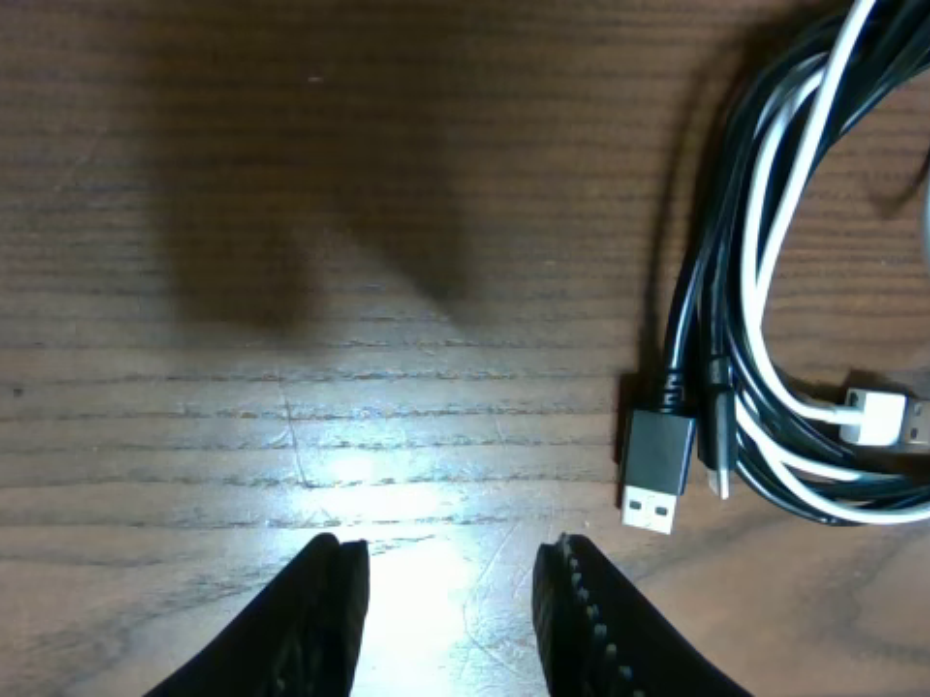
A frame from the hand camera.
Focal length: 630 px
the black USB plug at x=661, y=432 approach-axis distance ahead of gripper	1.9 inches
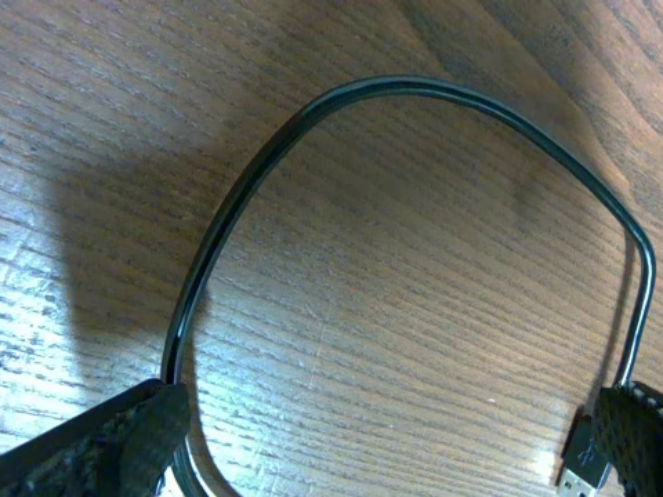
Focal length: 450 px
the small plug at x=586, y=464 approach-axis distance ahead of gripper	1.7 inches
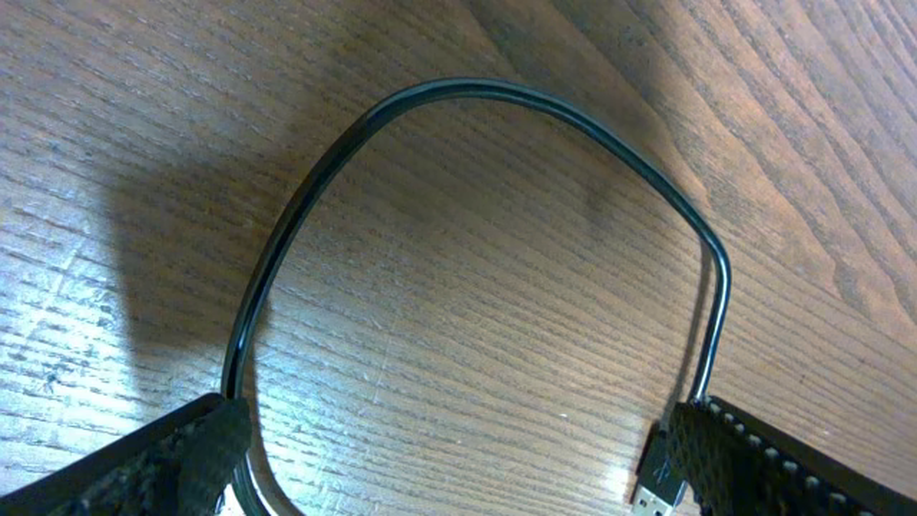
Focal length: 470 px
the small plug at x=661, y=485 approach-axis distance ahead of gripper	1.6 inches
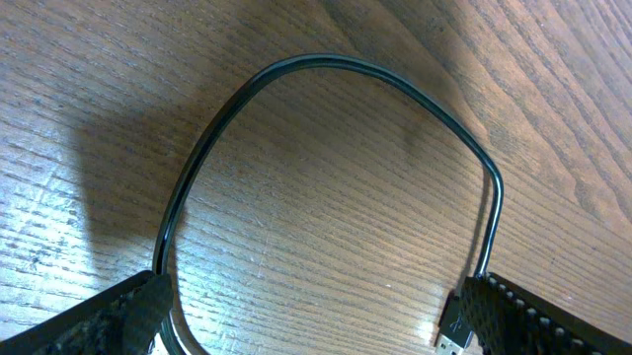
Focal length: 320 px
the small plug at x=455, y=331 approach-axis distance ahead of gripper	1.7 inches
